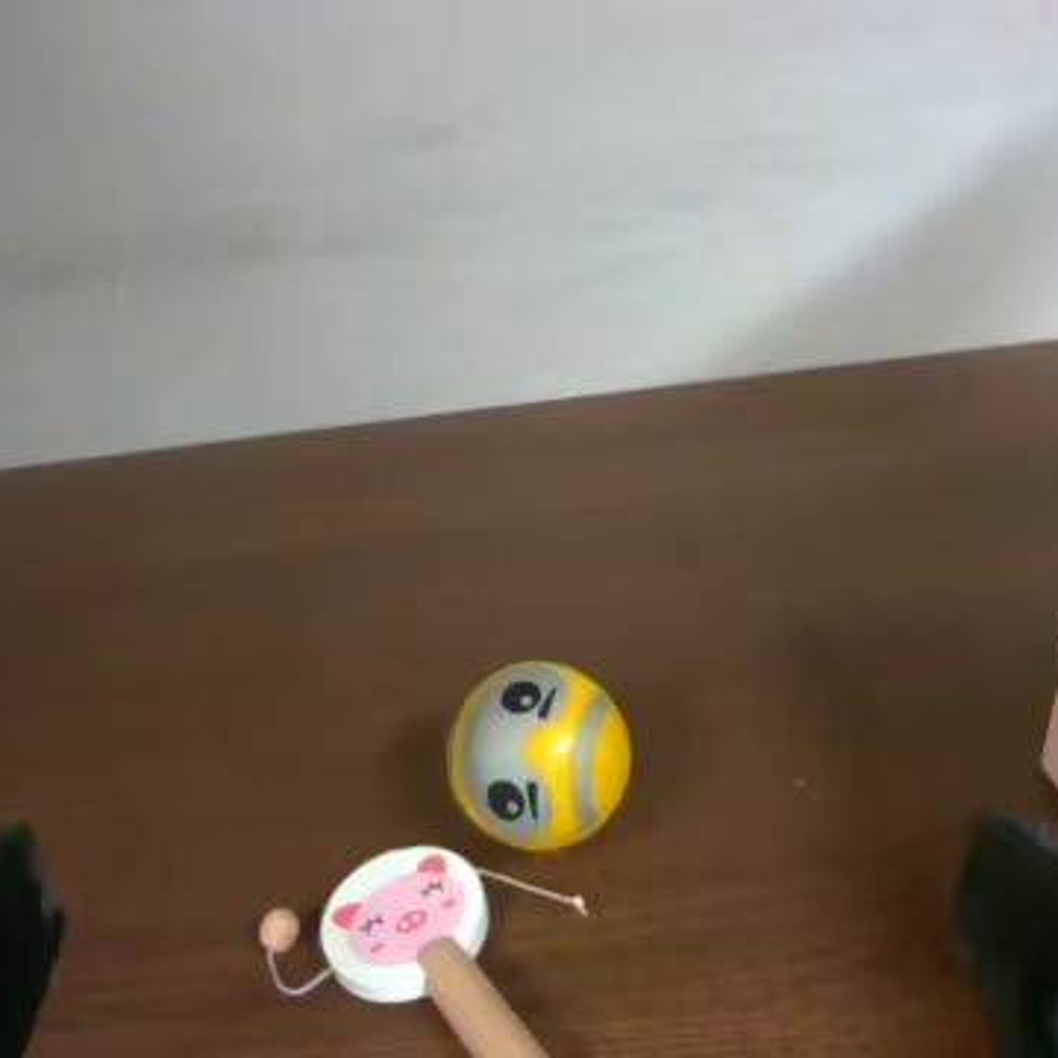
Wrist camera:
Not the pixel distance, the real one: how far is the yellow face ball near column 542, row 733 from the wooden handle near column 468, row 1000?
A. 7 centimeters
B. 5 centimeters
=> A
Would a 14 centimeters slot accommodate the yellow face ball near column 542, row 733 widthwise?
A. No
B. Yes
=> B
